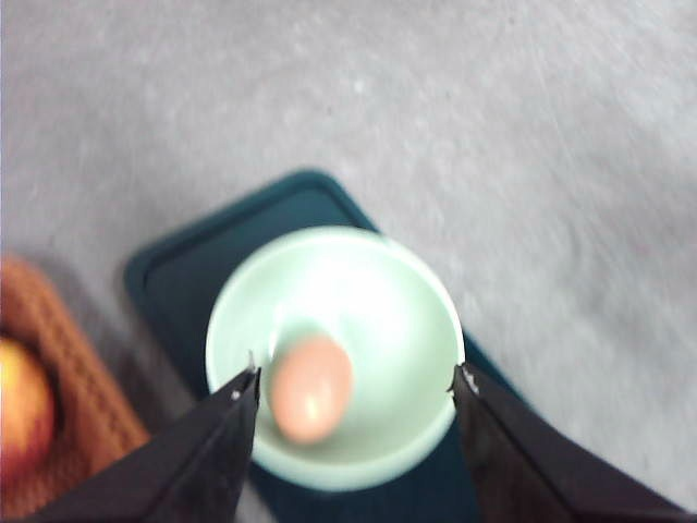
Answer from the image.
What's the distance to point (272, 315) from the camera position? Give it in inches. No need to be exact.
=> ~12 inches.
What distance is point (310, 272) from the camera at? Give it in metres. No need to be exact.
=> ~0.31 metres.
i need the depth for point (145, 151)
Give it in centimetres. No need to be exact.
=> ~37 centimetres.
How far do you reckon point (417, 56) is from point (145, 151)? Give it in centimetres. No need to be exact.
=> ~26 centimetres.
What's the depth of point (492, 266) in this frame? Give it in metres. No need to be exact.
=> ~0.37 metres.
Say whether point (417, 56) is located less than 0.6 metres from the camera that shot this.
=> Yes.
